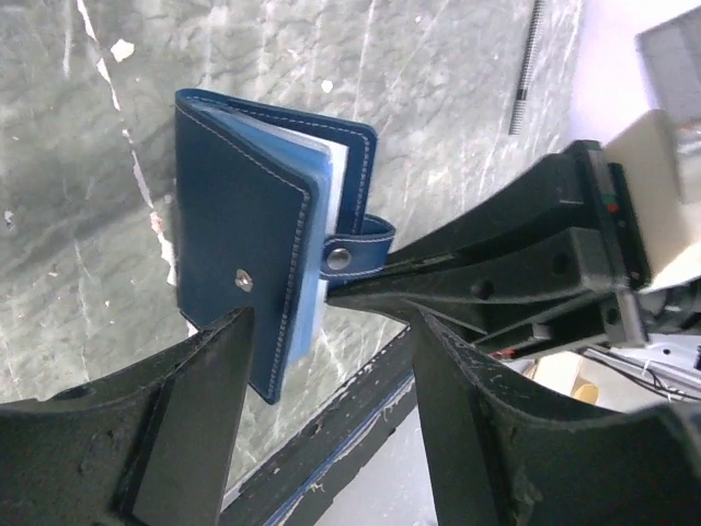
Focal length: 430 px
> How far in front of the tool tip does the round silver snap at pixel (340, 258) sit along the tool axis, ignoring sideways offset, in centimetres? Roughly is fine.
3 cm
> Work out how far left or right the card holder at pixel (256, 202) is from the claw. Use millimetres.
left by 33 mm
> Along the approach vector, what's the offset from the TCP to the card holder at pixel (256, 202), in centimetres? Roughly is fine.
3 cm
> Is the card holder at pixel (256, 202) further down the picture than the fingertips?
no
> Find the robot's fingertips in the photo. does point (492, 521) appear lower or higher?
lower
